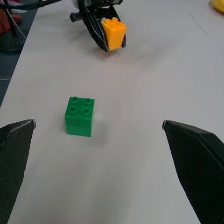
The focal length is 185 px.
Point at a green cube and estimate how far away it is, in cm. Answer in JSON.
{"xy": [79, 115], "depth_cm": 19.4}
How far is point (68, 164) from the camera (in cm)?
19.7
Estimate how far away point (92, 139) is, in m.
0.217
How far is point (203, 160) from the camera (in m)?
0.067
